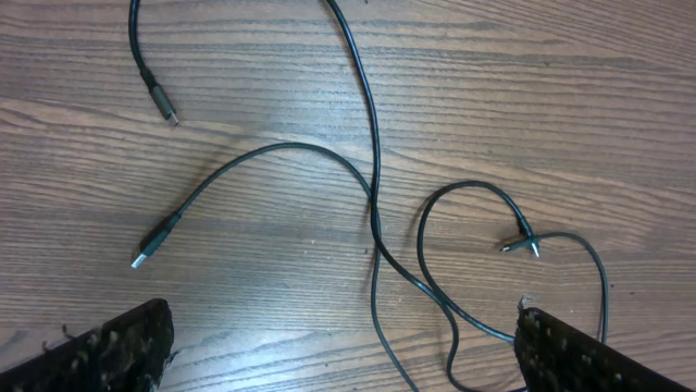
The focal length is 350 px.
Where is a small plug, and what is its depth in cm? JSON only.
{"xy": [156, 237], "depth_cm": 25.7}
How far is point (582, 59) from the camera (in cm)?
33.0
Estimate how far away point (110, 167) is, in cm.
25.1
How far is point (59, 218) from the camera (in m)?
0.25
